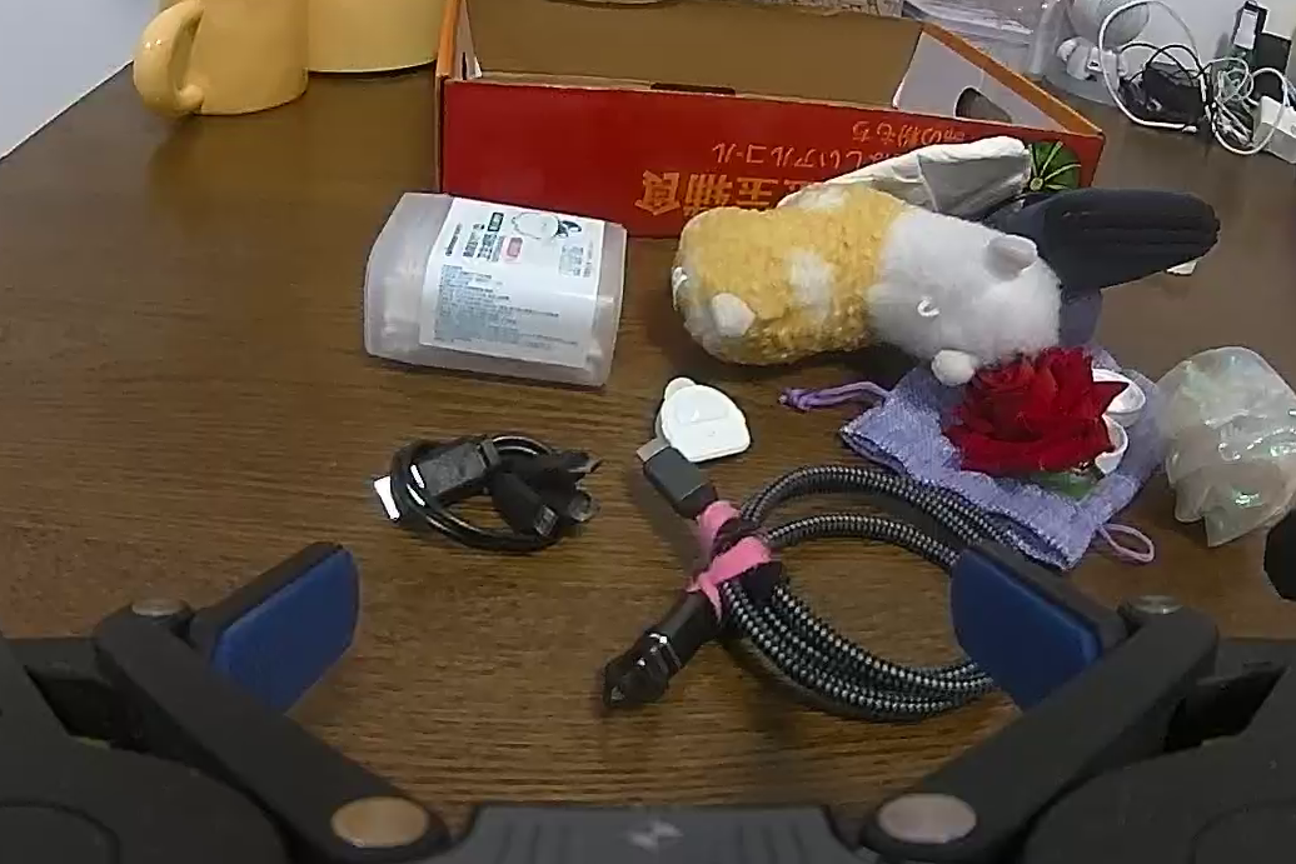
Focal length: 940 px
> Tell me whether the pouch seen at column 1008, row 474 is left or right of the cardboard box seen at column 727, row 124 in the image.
right
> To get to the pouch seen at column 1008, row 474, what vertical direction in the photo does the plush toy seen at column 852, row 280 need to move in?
down
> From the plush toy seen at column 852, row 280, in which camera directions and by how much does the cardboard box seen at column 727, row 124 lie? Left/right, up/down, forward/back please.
left: 4 centimeters / up: 7 centimeters / forward: 8 centimeters
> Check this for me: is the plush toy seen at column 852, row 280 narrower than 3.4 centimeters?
nope
